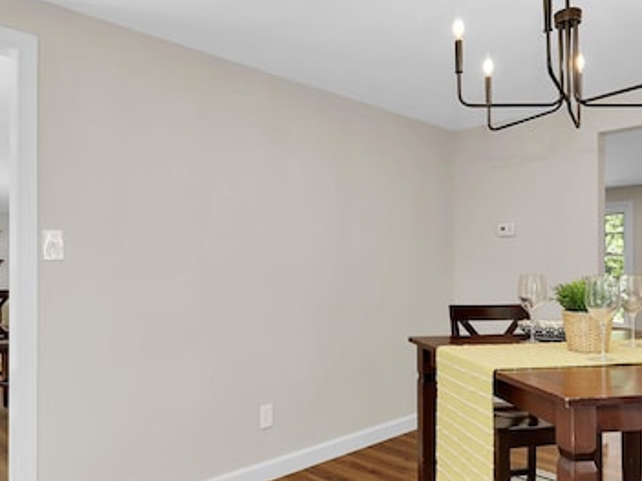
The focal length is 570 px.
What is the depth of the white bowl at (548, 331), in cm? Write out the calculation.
Edges: (527, 331), (565, 331)
Real size: about 14.1 cm
Apparent size = 565 - 527 = 38 px
Distance from the camera = focal length * real size / apparent size = 570 * 14.1 / 38 = 211.5 cm
